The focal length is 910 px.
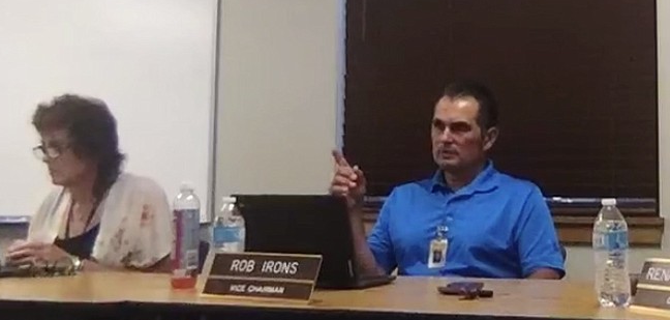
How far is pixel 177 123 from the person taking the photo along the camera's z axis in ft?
11.3

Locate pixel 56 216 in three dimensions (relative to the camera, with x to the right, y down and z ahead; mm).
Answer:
(-807, 166, 2760)

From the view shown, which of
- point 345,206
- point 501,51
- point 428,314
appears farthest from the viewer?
point 501,51

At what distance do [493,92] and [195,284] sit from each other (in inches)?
57.2

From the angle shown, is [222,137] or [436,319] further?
[222,137]

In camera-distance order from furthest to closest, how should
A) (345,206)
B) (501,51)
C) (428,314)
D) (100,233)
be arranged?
1. (501,51)
2. (100,233)
3. (345,206)
4. (428,314)

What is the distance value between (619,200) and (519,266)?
65 centimetres

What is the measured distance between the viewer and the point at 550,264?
233 cm

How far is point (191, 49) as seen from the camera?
11.2ft

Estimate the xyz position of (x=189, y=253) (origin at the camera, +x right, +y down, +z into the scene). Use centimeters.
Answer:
(-31, 20, 200)

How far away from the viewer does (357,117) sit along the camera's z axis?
10.6ft

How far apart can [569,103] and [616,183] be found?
0.31 meters

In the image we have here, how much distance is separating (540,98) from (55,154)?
4.95 feet

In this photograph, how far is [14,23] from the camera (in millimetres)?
3711

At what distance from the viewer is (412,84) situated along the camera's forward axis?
3.17 m

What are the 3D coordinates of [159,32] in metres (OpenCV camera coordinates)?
(-0.64, -0.47, 3.47)

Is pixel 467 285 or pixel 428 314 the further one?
pixel 467 285

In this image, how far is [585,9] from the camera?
9.66ft

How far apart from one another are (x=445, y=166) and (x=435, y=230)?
0.19 m

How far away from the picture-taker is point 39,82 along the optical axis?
3659 mm

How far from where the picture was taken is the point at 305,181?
325cm

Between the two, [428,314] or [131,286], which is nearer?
[428,314]

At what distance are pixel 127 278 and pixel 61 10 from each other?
1.80 metres
